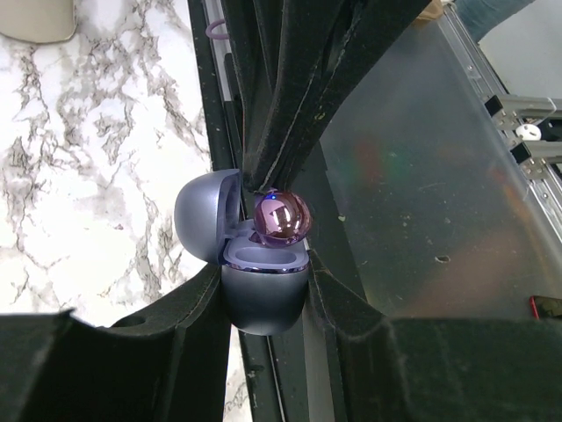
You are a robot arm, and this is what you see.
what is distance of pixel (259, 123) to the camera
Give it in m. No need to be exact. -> 0.11 meters, roughly.
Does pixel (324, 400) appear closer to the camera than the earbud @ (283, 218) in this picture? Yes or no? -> yes
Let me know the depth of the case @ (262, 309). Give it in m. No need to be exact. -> That's 0.10 meters.
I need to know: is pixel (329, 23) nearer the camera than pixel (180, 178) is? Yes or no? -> yes
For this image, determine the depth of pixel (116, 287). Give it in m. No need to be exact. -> About 0.34 meters from the camera.
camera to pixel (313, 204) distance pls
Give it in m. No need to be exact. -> It's roughly 0.45 meters from the lens.
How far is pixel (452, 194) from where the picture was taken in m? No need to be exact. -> The depth is 0.53 meters.
